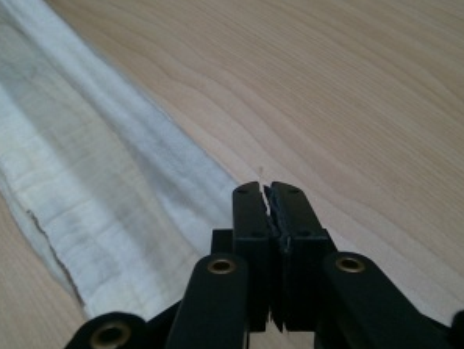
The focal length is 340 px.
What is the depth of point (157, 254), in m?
0.16
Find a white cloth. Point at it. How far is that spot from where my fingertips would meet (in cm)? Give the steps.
Where the fingertips would meet: pixel (263, 205), depth ~ 11.2 cm
White cloth: pixel (116, 190), depth ~ 17.7 cm
Forward = object depth - fingertip depth = 17.7 - 11.2 = 6.5 cm
Right of the fingertips ~ -7.2 cm
Down from the fingertips ~ -0.4 cm
Distance = sqrt(forward**2 + right**2 + down**2) = sqrt(6.5**2 + (-7.2)**2 + (-0.4)**2) = 9.7 cm
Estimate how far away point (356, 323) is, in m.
0.06
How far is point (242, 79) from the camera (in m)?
0.22
